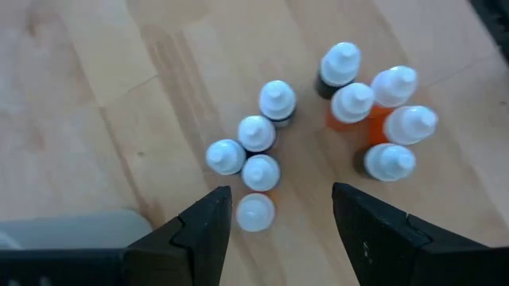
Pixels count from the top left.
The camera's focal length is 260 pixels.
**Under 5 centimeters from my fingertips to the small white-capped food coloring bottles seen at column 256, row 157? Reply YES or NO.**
YES

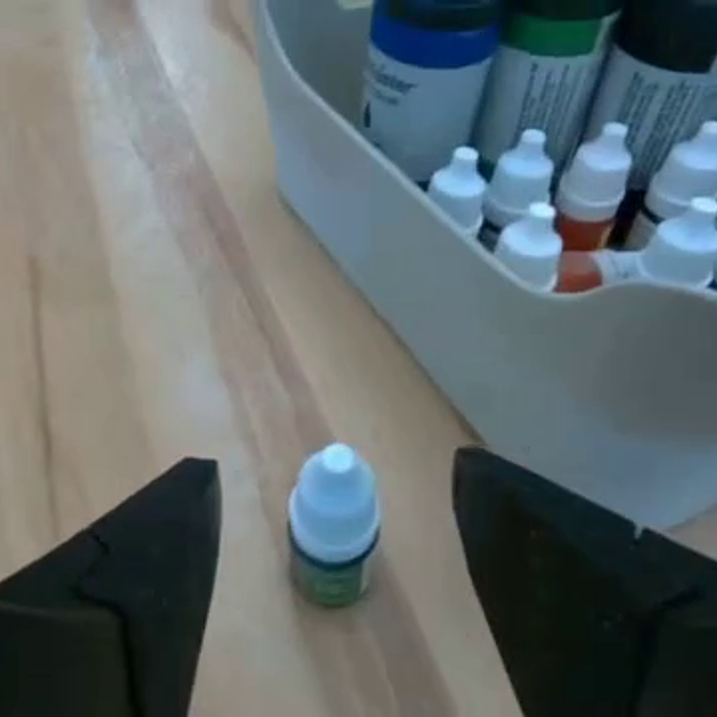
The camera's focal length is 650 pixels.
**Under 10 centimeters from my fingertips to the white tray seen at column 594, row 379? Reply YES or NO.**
YES

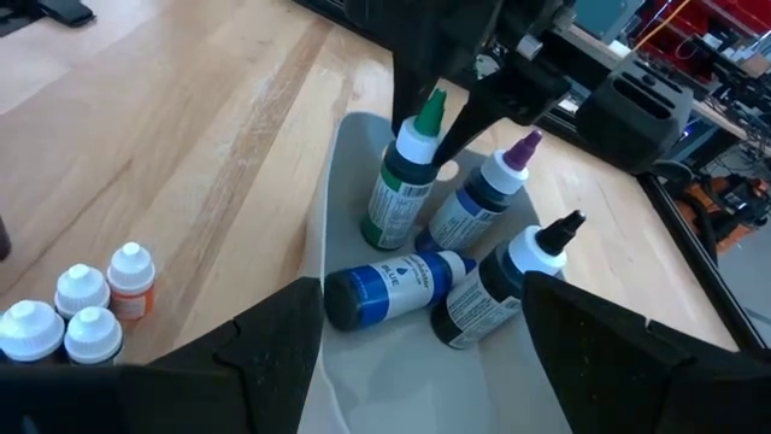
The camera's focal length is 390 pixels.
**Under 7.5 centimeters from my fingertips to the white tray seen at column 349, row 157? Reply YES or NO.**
NO

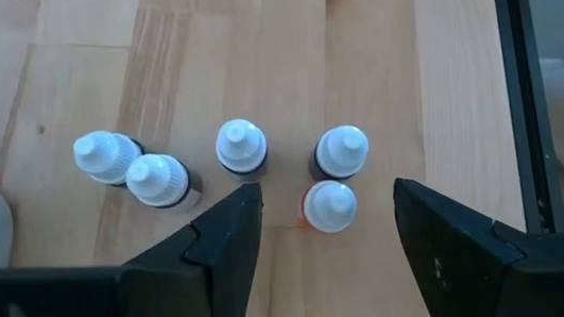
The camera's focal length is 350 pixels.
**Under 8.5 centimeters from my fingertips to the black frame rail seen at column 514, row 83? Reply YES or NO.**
NO

